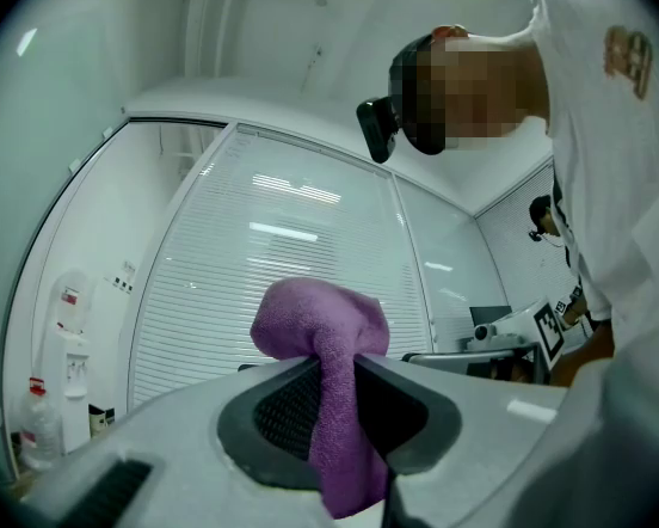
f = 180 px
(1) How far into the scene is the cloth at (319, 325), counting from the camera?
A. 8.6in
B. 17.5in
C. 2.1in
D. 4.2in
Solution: D
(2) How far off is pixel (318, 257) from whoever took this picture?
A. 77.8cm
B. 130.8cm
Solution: A
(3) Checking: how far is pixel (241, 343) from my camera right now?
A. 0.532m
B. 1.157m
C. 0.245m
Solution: A
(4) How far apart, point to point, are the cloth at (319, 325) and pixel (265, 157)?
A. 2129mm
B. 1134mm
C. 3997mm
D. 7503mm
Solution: B
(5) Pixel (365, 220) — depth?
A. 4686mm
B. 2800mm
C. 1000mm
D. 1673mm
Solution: C
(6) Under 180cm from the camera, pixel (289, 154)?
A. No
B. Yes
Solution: B
